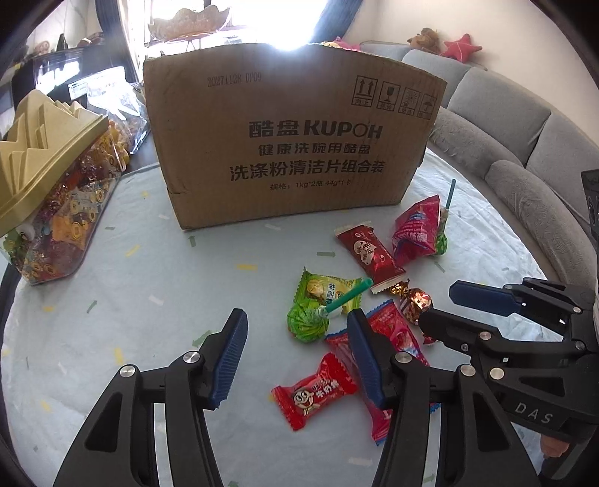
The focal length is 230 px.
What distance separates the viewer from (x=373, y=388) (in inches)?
2.80

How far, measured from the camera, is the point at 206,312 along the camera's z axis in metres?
0.14

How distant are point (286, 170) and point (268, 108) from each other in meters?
0.05

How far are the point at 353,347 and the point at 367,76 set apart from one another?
16.8 centimetres

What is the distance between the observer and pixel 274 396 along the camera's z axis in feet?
0.38

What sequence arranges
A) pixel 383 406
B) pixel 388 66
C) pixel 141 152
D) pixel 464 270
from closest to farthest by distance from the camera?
pixel 383 406 < pixel 388 66 < pixel 464 270 < pixel 141 152

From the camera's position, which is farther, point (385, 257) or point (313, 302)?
point (385, 257)

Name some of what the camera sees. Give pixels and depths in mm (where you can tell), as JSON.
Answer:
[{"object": "brown cardboard carton printed KUPOH", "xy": [296, 138], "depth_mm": 148}, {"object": "long red-and-blue wrapper", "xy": [391, 334]}, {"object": "tan peaked lid", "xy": [48, 180]}, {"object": "yellow-green candy packet", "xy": [329, 290], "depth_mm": 147}, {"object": "puffed red snack bag", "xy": [415, 230], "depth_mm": 163}, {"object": "dark red bar wrapper", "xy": [368, 253], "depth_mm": 168}]

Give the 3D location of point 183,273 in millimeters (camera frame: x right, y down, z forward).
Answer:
(-88, 15, 163)

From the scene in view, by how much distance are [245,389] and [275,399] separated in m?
0.02

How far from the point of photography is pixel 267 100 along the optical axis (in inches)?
4.73

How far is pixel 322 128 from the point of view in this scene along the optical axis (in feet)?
0.48

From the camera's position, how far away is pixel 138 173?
0.847ft

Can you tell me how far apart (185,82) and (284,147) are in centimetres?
8.4

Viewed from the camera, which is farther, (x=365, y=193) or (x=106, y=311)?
(x=365, y=193)

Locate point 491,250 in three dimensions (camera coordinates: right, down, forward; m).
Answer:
(0.238, -0.005, 0.207)

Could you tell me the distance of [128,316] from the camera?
0.13m

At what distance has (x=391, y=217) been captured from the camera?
22.3cm
